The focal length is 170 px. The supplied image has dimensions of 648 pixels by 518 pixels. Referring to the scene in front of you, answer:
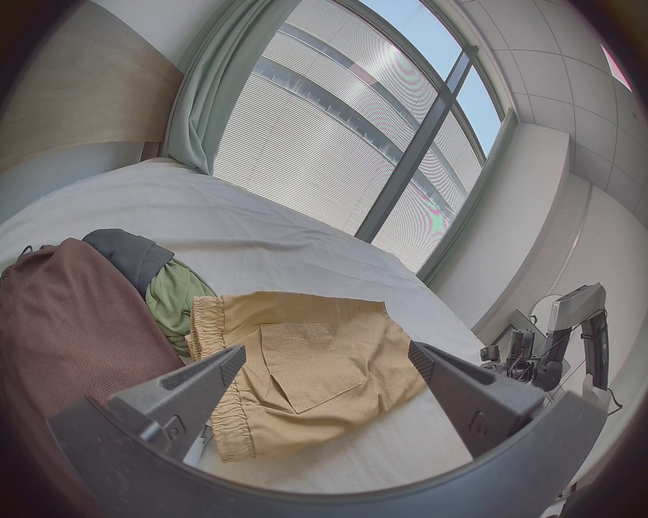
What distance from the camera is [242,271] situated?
0.343m

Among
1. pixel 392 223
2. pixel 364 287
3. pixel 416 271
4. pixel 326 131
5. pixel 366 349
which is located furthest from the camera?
pixel 416 271

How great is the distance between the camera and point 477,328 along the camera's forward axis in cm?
145.1

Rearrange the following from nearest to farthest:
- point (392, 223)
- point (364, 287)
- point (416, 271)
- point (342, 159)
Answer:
1. point (364, 287)
2. point (342, 159)
3. point (392, 223)
4. point (416, 271)

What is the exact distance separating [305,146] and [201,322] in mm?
1179

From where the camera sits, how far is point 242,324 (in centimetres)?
18.7

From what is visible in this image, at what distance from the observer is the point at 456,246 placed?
1.729 meters

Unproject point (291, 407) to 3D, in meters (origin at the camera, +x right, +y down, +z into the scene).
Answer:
(-0.032, 0.144, 0.137)

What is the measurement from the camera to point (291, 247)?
565 mm

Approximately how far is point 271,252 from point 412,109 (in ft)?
5.171

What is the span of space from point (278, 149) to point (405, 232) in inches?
51.98

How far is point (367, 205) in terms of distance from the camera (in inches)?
56.55

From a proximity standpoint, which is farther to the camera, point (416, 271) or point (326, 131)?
point (416, 271)

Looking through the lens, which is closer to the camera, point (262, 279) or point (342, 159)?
point (262, 279)

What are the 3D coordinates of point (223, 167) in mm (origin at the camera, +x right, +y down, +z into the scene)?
(-616, -567, 902)

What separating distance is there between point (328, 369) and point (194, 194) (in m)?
0.677

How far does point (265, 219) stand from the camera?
2.261 feet

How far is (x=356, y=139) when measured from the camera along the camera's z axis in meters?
1.080

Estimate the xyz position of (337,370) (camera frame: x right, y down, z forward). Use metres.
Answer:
(0.019, 0.160, 0.227)

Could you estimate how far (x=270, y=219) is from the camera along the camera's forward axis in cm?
72.8

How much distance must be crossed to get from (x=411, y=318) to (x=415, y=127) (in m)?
1.500

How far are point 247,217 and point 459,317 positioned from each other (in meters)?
2.164
